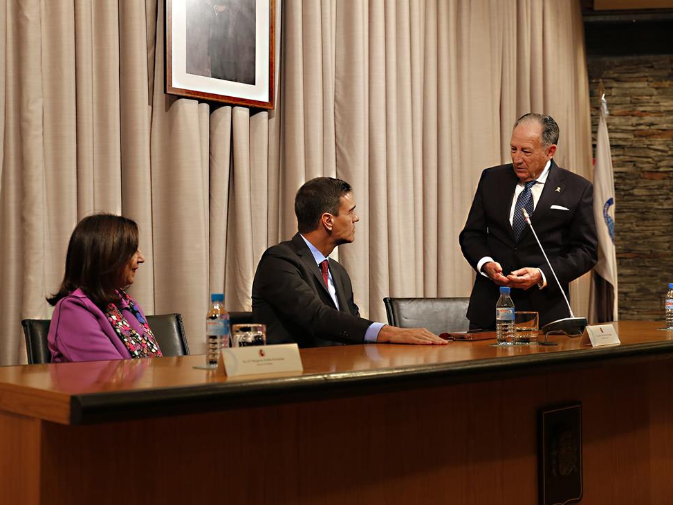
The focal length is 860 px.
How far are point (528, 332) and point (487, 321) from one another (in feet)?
1.89

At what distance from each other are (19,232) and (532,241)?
69.2 inches

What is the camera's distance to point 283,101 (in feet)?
12.7

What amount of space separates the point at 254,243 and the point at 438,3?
6.26 ft

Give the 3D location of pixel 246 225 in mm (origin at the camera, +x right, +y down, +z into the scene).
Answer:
(-375, -111, 3575)

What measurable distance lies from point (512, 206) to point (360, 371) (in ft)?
5.24

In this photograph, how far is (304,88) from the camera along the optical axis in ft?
12.8

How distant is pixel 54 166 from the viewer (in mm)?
2958

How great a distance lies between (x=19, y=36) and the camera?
2877mm

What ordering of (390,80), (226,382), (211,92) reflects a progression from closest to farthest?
(226,382) → (211,92) → (390,80)

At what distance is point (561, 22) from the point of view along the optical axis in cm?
570

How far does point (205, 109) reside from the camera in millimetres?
3456

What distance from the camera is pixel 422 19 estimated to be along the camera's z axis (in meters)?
4.56

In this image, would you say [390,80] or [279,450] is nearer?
[279,450]

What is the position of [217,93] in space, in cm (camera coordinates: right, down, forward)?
(-48, -64, 348)

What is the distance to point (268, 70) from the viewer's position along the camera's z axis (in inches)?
145

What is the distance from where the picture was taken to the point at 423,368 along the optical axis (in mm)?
1733

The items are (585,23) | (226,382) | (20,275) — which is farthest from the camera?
(585,23)

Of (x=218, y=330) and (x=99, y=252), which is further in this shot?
(x=99, y=252)

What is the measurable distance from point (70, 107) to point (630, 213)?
17.9 feet

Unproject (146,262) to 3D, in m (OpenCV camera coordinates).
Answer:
(-0.70, 0.04, 3.19)

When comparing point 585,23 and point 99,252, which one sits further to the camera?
point 585,23

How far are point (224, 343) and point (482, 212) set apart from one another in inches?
62.5
